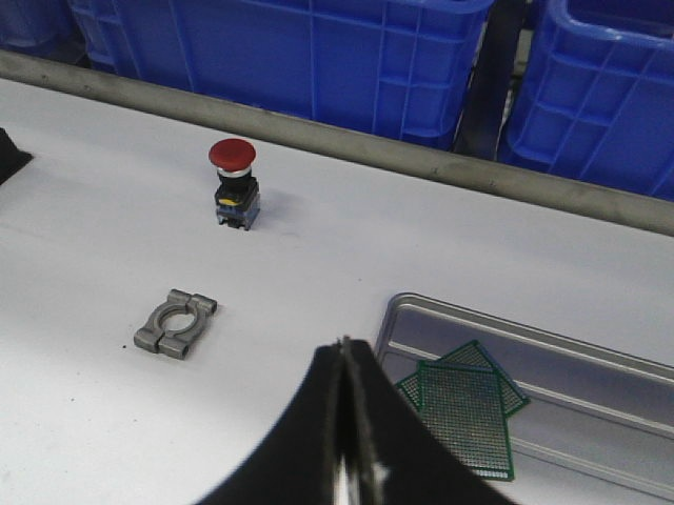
In terms of depth, which comes first from the camera: the tray seen at x=590, y=361 or the spot at pixel x=200, y=237? Format: JSON

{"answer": "tray seen at x=590, y=361"}

How far away from the viewer does the spot at pixel x=524, y=99 sit? (Unit: m) Format: JSON

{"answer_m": 0.476}

Camera-to-spot at pixel x=328, y=401 range? (Unit: m) Format: JSON

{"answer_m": 0.087}

How far is the spot at pixel x=493, y=213 from me, looking through this camera? (Unit: m) Format: JSON

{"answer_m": 0.507}

How far into the scene is the spot at pixel x=300, y=120, counting from the camera? (Unit: m) Format: JSON

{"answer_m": 0.538}

Estimate how far from the lens the spot at pixel x=529, y=207 is. (Unit: m) Format: JSON

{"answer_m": 0.515}

